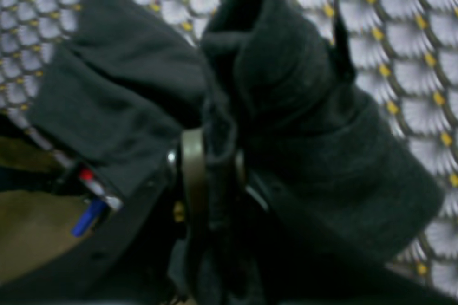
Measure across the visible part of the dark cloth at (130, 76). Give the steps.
Real size ≈ 13.9 cm
Opposite edges: (70, 150), (170, 28)
Apparent size = sqrt((170 - 70)^2 + (150 - 28)^2) = 158 px
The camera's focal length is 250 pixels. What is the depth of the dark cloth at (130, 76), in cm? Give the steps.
Distance = focal length * real size / apparent size = 250 * 13.9 / 158 = 22.0 cm
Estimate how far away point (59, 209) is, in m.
1.238
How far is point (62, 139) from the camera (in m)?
0.235
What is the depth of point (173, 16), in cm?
22.3
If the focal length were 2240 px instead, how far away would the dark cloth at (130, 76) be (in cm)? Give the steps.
Distance = focal length * real size / apparent size = 2240 * 13.9 / 158 = 197.1 cm
